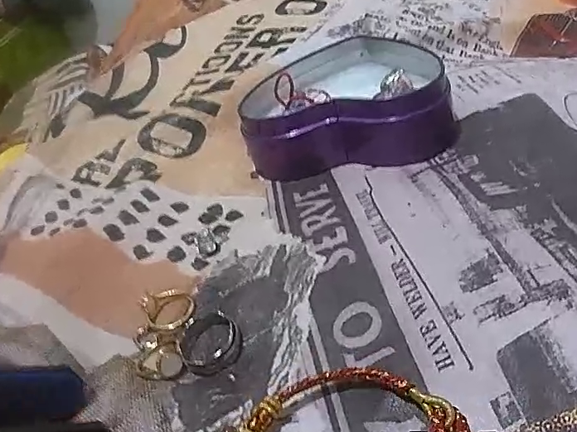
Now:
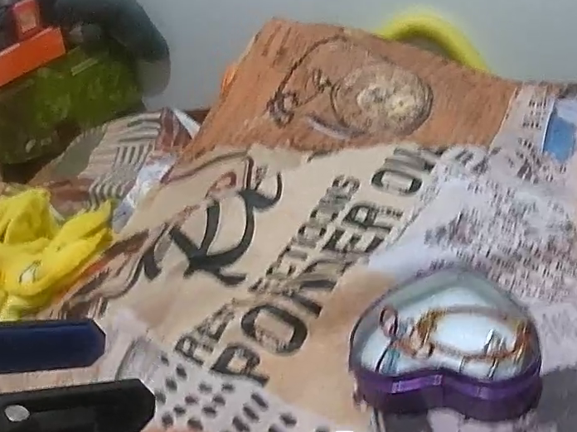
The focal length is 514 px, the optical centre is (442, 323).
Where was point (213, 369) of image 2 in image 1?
[109, 186]
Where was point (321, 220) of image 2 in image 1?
[225, 51]
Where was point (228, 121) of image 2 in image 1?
[143, 22]
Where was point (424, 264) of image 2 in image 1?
[323, 46]
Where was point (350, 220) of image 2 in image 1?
[254, 44]
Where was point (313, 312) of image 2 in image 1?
[211, 113]
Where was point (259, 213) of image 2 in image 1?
[163, 60]
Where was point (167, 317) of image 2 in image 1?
[66, 152]
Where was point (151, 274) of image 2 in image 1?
[57, 133]
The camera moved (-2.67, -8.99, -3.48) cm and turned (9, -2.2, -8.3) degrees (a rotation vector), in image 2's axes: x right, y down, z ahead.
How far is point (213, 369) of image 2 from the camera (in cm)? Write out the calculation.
Match in image 1: (109, 186)
Lens distortion: too large to triangulate
Depth by eye ≈ 28.3 cm
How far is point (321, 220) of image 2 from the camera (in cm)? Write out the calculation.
Match in image 1: (225, 51)
Lens distortion: too large to triangulate
Depth by eye ≈ 38.5 cm
